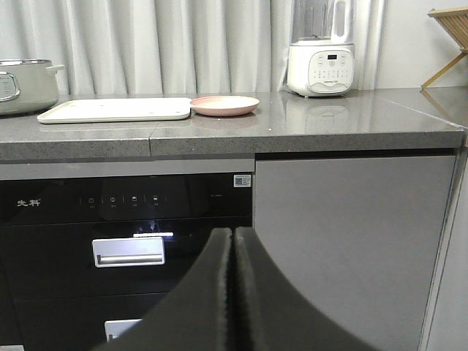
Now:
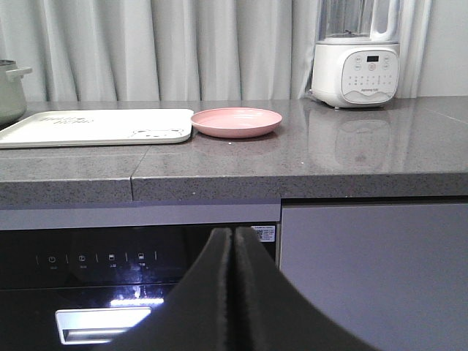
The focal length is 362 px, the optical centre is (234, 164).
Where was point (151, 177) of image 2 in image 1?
[163, 138]
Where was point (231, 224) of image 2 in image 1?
[219, 173]
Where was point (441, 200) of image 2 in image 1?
[367, 154]
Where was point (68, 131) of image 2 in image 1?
[95, 113]
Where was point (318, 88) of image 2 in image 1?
[291, 81]
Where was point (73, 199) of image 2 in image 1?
[109, 153]
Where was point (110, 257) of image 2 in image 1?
[133, 198]
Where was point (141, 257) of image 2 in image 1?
[155, 198]
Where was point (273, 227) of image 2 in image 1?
[249, 176]
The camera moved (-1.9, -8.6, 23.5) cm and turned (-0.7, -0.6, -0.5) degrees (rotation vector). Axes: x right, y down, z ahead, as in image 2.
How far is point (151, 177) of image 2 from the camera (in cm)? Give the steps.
In image 1: (163, 138)
Lens distortion: small
Corrected for the turn = (163, 138) rotated by (0.7, 0.6, 0.5) degrees = (167, 133)
Disparity in y = 133 - 177 = -44 px
Pixels from centre = 133 - 164 = -31 px
Depth = (focal length * move down - pixels from centre * move ahead) / disparity = (362 * (-8.6) - (-31) * 23.5) / (-44) = (-3113.2 - (-728.5)) / (-44) = -2384.7 / (-44) = 54.2 cm
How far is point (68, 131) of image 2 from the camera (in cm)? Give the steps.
In image 1: (95, 113)
Lens distortion: small
Corrected for the turn = (95, 113) rotated by (0.7, 0.6, 0.5) degrees = (100, 107)
Disparity in x = 100 - 68 = 32 px
Pixels from centre = 100 - 234 = -134 px
Depth = (focal length * move right - pixels from centre * move ahead) / disparity = (362 * (-1.9) - (-134) * 23.5) / 32 = (-687.8 - (-3149)) / 32 = 2461.2 / 32 = 76.9 cm
